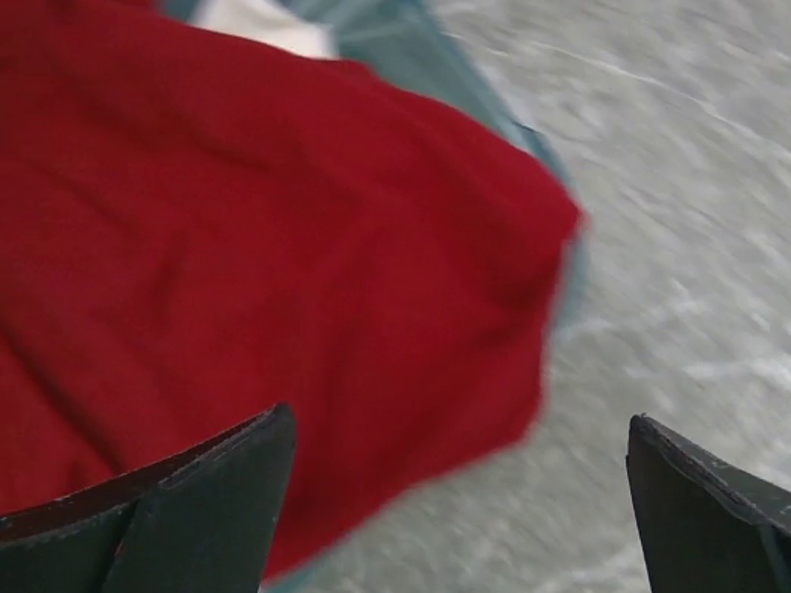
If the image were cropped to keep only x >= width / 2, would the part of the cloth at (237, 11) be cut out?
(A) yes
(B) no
A
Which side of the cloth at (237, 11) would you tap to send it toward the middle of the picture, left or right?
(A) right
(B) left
B
